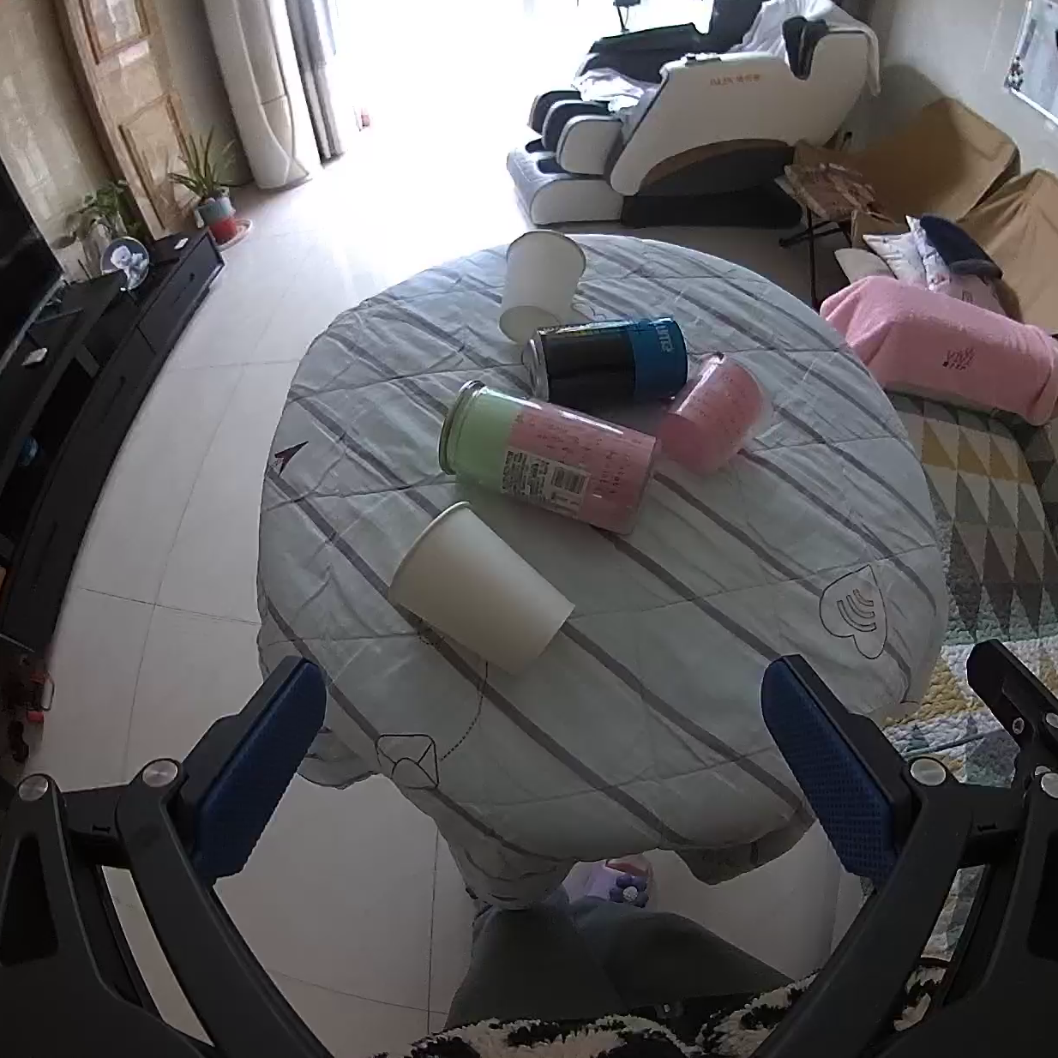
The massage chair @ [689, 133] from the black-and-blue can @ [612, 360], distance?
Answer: About 61 in
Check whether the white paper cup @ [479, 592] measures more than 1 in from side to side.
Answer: Yes
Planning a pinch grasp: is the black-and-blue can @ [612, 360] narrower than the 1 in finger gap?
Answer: No
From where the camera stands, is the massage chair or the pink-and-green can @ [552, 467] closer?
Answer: The pink-and-green can
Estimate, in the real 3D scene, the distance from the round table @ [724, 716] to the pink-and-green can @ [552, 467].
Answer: About 7 in
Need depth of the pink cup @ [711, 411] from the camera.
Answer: About 13 in
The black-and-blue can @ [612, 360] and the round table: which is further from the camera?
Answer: The black-and-blue can
